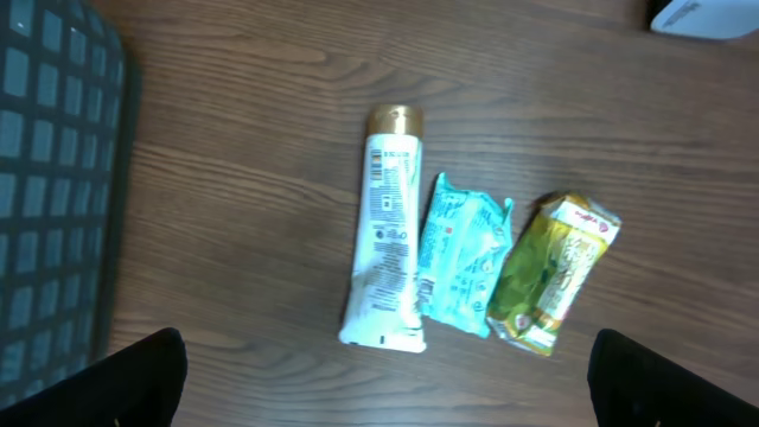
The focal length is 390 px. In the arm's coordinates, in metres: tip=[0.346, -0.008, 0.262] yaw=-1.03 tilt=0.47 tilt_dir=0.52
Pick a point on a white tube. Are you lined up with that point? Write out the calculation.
White tube: pixel (383, 319)
Where the gripper would land: (375, 258)
Gap right in the image ≈ 0.007 m
Gap up in the image ≈ -0.052 m
Image right, in the arm's axes = (cos(yaw), sin(yaw)) = (cos(-1.03), sin(-1.03)) = (0.515, -0.857)
Image up, in the arm's axes = (-sin(yaw), cos(yaw)) = (0.857, 0.515)
Move = gap right × image right + gap up × image up = 0.007 × (0.515, -0.857) + (-0.052) × (0.857, 0.515) = (-0.041, -0.033) m
Target = tip + move = (0.346, -0.008) + (-0.041, -0.033) = (0.305, -0.041) m
Length of the move = √((-0.041)² + (-0.033)²) = 0.053 m
Lined up (within 0.02 m)? 0.053 ≥ 0.02, so no
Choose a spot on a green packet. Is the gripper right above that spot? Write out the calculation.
Green packet: pixel (467, 243)
Where the gripper would land: (375, 258)
Gap right in the image ≈ 0.080 m
Gap up in the image ≈ 0.014 m
Image right, in the arm's axes = (cos(yaw), sin(yaw)) = (cos(-1.03), sin(-1.03)) = (0.515, -0.857)
Image up, in the arm's axes = (-sin(yaw), cos(yaw)) = (0.857, 0.515)
Move = gap right × image right + gap up × image up = 0.080 × (0.515, -0.857) + 0.014 × (0.857, 0.515) = (0.053, -0.061) m
Target = tip + move = (0.346, -0.008) + (0.053, -0.061) = (0.399, -0.069) m
Length of the move = √(0.053² + (-0.061)²) = 0.081 m
Lined up (within 0.02 m)? 0.081 ≥ 0.02, so no
